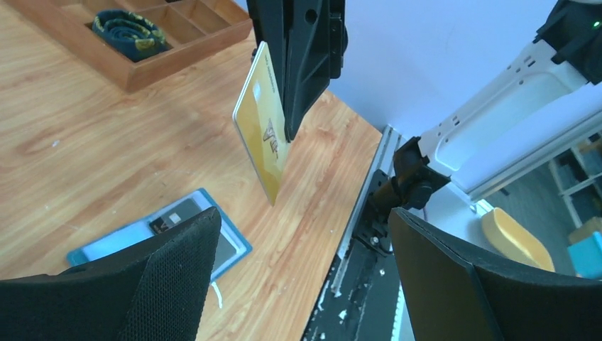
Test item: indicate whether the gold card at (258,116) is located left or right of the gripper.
Left
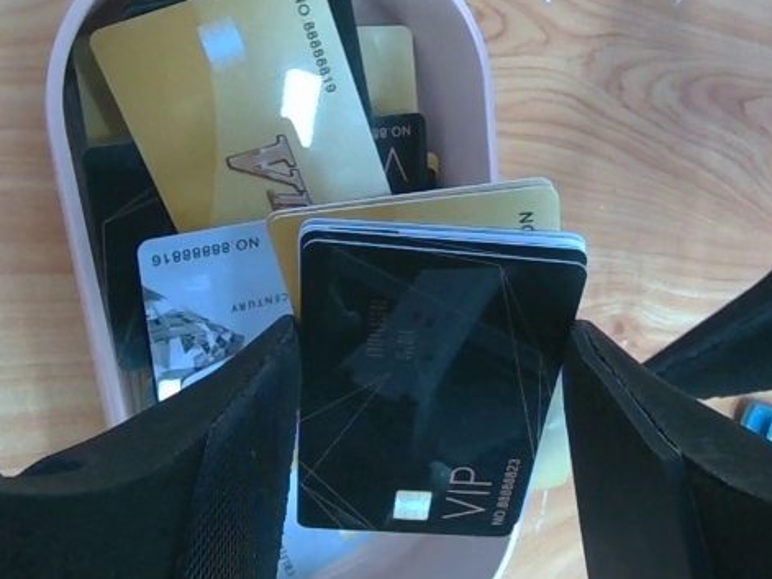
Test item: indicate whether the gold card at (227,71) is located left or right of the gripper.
Left
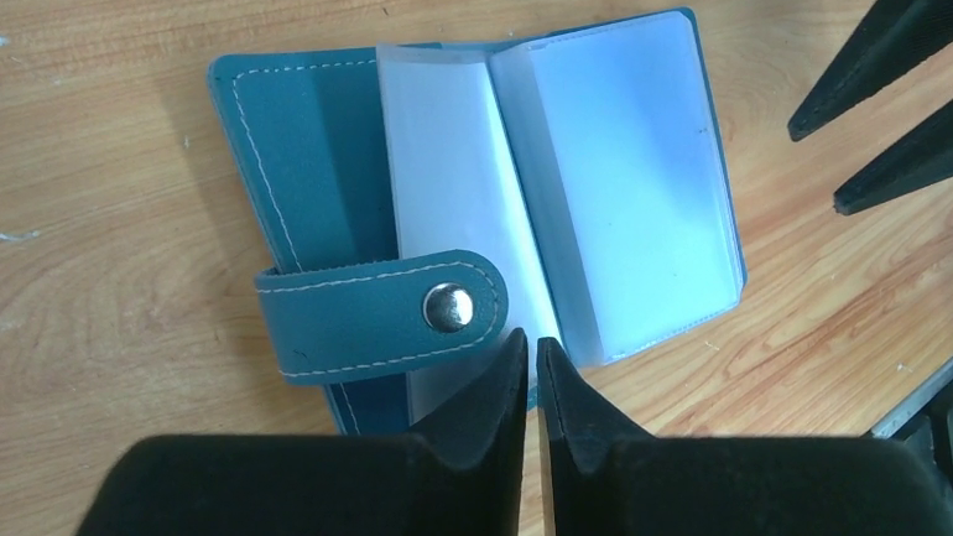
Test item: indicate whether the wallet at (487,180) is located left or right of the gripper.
Left
